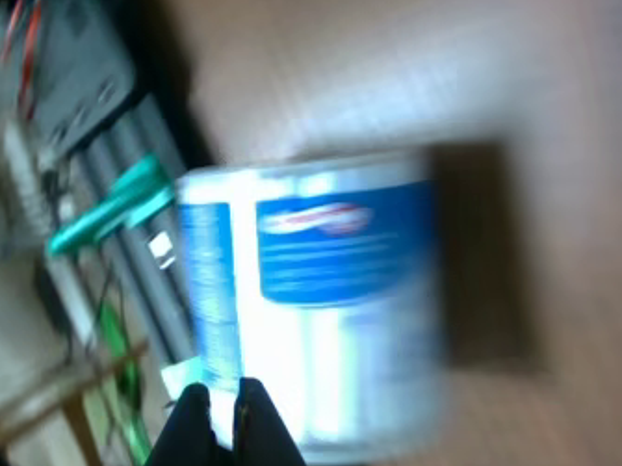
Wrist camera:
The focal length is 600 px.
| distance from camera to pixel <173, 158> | 24.7cm |
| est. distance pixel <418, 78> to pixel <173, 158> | 10.2cm |
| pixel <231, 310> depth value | 17.5cm |
